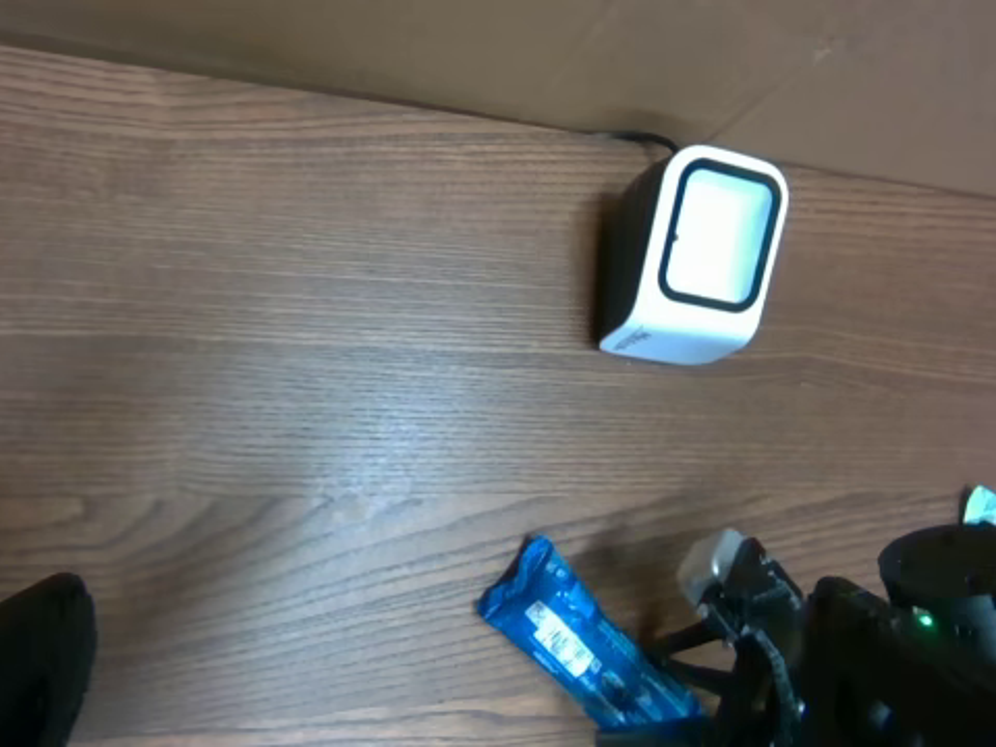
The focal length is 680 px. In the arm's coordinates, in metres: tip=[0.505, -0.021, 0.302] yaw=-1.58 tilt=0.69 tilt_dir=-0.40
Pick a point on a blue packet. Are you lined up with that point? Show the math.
Blue packet: at (540, 604)
Where the gripper would land if it went straight down: (276, 523)
Gap right in the picture ≈ 0.157 m
Gap up in the picture ≈ -0.048 m
Picture right, in the arm's axes = (cos(yaw), sin(yaw)) = (cos(-1.58), sin(-1.58)) = (-0.009, -1.000)
Picture up, in the arm's axes = (-sin(yaw), cos(yaw)) = (1.000, -0.009)
Move = gap right × picture right + gap up × picture up = 0.157 × (-0.009, -1.000) + (-0.048) × (1.000, -0.009) = (-0.049, -0.157) m
New position = tip + move = (0.505, -0.021) + (-0.049, -0.157) = (0.456, -0.178) m
Distance to move = √((-0.049)² + (-0.157)²) = 0.164 m
Lined up (within 0.02 m)? 0.164 ≥ 0.02, so no
